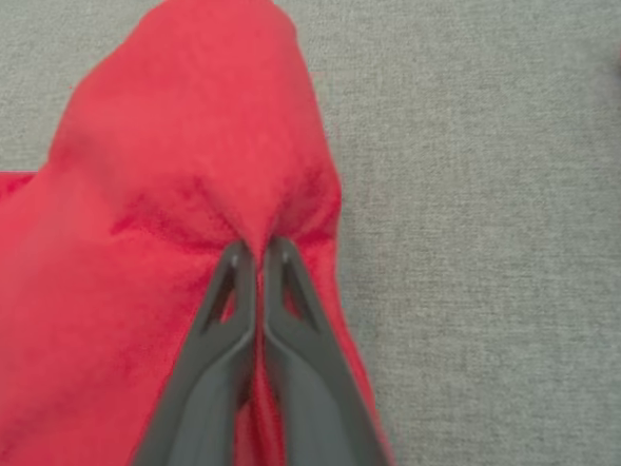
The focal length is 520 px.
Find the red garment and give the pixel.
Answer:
(156,183)

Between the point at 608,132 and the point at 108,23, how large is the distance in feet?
0.774

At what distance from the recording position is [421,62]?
8.78 inches

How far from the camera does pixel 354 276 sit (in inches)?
7.16

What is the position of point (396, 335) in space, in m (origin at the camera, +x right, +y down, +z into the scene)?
(0.027, 0.033, 0.172)

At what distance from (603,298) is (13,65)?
0.935ft

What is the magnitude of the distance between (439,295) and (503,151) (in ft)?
0.205

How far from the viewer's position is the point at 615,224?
18.4 centimetres

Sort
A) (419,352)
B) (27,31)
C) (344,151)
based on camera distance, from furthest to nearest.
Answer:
(27,31), (344,151), (419,352)

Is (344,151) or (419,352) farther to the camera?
(344,151)

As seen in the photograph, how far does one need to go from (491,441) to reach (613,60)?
0.156 m

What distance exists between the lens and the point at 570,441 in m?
0.157

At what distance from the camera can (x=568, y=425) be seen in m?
0.159

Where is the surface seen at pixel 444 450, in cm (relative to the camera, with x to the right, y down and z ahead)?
(3.8, 6.3, 15.8)

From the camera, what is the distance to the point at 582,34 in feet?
0.734

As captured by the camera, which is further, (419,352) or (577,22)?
(577,22)

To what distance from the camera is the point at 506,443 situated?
15.8 cm

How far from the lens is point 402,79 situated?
220 mm
